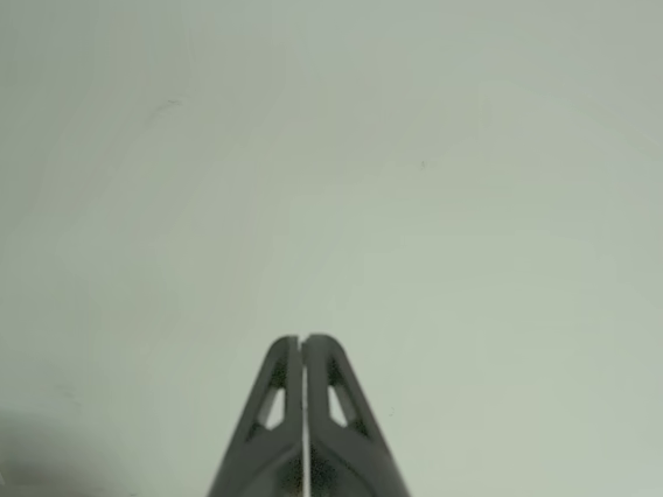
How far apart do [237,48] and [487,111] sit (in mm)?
235

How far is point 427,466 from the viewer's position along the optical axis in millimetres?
777

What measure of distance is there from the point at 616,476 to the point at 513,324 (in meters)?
0.329

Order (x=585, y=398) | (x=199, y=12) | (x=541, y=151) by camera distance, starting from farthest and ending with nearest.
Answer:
(x=585, y=398) > (x=541, y=151) > (x=199, y=12)

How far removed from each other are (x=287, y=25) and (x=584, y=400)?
0.571 meters

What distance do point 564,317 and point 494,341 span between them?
0.267 ft

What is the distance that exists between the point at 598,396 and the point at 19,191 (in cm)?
71.8

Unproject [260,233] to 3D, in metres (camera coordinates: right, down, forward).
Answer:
(-0.074, -0.015, 0.600)

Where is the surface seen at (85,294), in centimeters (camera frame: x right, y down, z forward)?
(-27.9, 5.2, 62.6)

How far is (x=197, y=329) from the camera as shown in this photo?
2.151ft

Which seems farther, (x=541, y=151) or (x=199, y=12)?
(x=541, y=151)

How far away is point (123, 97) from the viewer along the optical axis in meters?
0.528

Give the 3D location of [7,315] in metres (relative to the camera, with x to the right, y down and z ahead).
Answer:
(-0.380, 0.077, 0.635)

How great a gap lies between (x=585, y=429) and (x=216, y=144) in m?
0.595

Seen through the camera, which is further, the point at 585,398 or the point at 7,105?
the point at 585,398

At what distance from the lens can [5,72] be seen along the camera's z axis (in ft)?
1.679

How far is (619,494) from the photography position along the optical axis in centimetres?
81.3

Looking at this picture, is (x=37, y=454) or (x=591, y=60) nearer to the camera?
(x=591, y=60)

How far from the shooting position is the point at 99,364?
0.674 meters

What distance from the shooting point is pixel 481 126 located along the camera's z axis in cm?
56.0

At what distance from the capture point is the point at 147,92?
0.529 meters

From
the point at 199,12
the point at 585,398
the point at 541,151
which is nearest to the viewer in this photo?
the point at 199,12

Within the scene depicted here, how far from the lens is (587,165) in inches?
22.88
